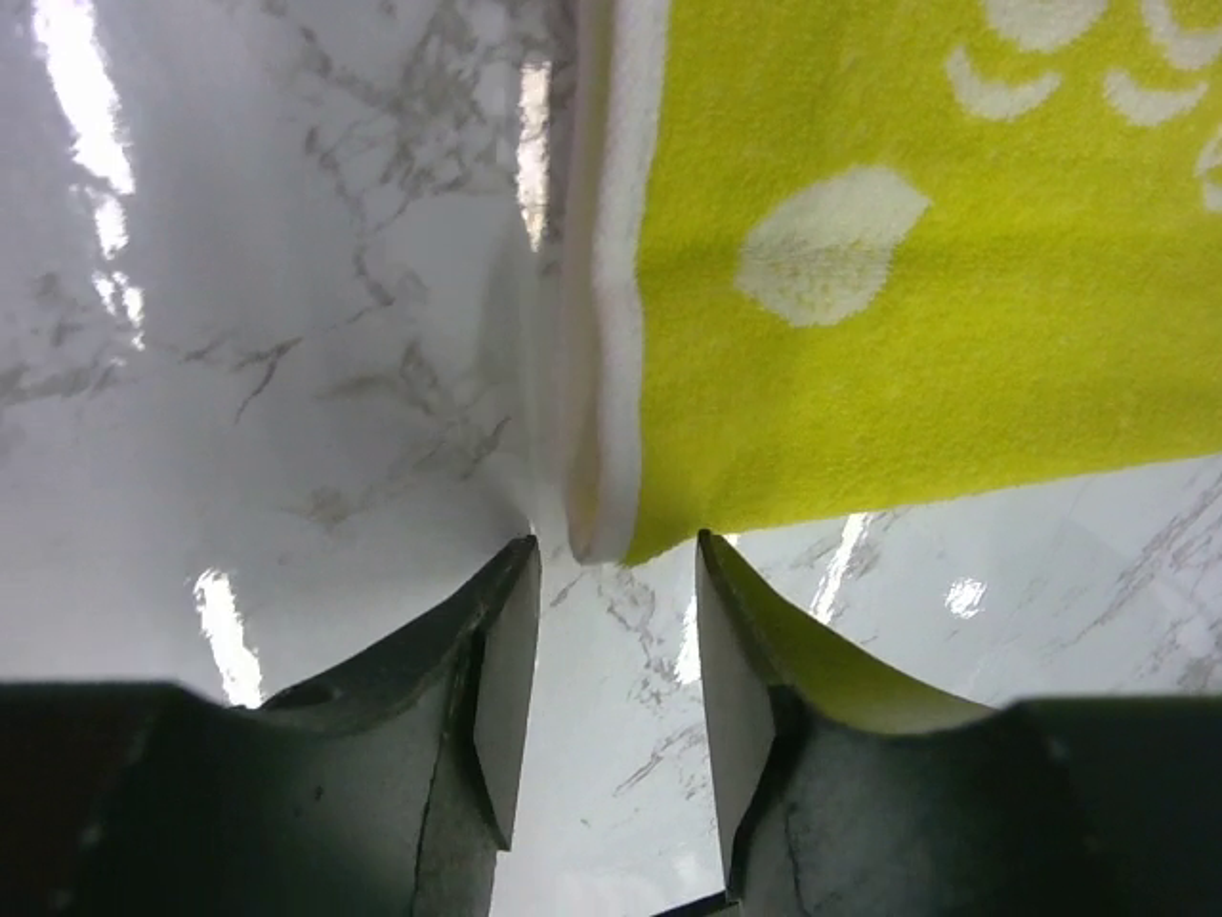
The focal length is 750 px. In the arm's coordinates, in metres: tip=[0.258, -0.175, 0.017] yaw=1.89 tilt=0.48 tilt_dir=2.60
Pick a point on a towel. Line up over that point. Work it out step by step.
Towel: pixel (892, 247)
Spot straight below the gripper: (613, 555)
Offset right in the picture ≈ 0.055 m
Offset up in the picture ≈ 0.055 m
Picture right, in the arm's axes = (cos(yaw), sin(yaw)) = (cos(1.89), sin(1.89)) = (-0.314, 0.949)
Picture up, in the arm's axes = (-sin(yaw), cos(yaw)) = (-0.949, -0.314)
Move = offset right × picture right + offset up × picture up = 0.055 × (-0.314, 0.949) + 0.055 × (-0.949, -0.314) = (-0.069, 0.035) m
Target = tip + move = (0.258, -0.175) + (-0.069, 0.035) = (0.189, -0.140) m
Length of the move = √((-0.069)² + 0.035²) = 0.077 m
Already lined up (within 0.02 m)? 0.077 ≥ 0.02, so no
